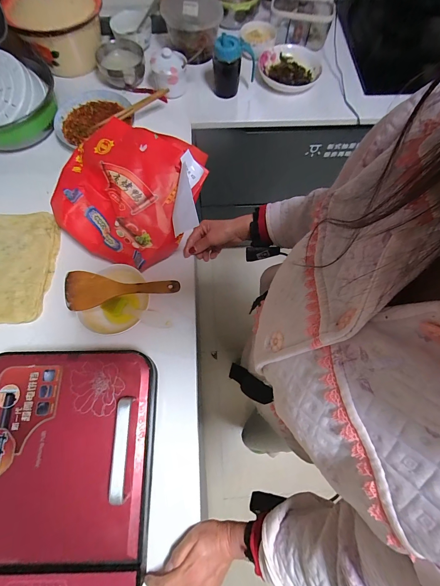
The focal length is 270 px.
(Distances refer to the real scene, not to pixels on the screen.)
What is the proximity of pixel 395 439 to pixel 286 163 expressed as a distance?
905 mm

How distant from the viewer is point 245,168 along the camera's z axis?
2.964 feet

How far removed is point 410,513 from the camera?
0.165 meters

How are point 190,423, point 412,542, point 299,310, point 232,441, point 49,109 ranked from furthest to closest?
1. point 232,441
2. point 49,109
3. point 190,423
4. point 299,310
5. point 412,542

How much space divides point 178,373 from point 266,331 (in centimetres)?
30.4

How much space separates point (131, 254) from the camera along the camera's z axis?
21.06 inches

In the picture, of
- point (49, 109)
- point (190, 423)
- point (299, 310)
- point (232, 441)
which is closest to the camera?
point (299, 310)

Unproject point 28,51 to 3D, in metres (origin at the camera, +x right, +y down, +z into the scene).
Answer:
(-0.522, -0.660, 0.745)

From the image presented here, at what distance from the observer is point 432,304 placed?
6.29 inches

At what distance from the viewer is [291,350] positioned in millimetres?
250

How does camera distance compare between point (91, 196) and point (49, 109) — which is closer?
point (91, 196)

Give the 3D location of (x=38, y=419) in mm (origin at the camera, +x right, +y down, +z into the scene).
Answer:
(-275, 192, 412)

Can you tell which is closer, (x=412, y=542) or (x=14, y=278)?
(x=412, y=542)

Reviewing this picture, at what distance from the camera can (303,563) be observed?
315 millimetres

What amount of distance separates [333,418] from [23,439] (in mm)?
440

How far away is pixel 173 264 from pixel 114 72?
1.878 ft

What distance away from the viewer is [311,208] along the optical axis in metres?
0.482

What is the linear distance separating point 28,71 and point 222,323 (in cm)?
113.7

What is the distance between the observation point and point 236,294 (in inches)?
56.36

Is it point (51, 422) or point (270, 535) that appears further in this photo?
point (51, 422)

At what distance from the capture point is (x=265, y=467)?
1221 millimetres

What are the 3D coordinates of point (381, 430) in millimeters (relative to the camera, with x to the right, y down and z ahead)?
(113, 96, 190)

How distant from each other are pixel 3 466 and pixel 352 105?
110.1cm
